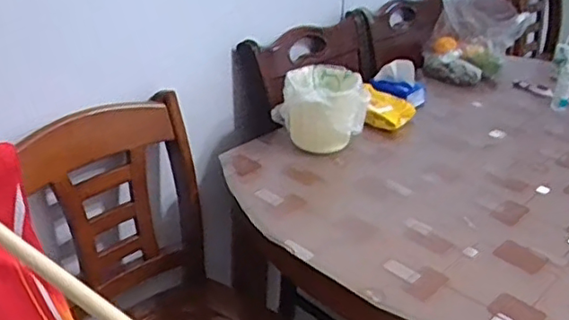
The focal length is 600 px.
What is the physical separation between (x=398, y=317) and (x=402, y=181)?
37.8 cm

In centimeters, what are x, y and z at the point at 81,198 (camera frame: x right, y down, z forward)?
(-39.9, 7.6, 117.6)

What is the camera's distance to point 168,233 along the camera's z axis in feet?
4.623

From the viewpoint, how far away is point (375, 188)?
122.1 cm

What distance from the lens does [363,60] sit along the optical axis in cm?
159.5

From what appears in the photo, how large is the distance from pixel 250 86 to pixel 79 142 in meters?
0.423

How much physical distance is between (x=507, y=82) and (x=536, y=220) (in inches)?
23.79

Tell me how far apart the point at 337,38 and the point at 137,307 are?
33.33 inches

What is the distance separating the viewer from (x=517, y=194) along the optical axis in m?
1.190

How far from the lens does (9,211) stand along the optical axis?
868 mm

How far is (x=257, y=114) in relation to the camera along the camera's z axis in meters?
1.418

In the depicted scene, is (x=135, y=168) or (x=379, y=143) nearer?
(x=135, y=168)

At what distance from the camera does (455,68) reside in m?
1.593

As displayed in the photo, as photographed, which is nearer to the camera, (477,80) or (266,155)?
(266,155)

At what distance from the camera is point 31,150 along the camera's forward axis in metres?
1.120

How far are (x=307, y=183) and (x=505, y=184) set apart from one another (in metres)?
0.408

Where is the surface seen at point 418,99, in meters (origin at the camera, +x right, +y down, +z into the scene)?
(0.330, -0.150, 1.486)

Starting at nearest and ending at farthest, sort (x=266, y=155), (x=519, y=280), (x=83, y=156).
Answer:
1. (x=519, y=280)
2. (x=83, y=156)
3. (x=266, y=155)

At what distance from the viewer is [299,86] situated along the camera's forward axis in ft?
4.251

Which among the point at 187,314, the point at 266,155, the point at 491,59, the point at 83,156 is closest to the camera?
the point at 83,156

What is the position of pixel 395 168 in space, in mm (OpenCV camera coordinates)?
(235, 17, 1276)

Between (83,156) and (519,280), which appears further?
(83,156)

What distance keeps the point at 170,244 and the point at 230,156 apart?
0.291 meters
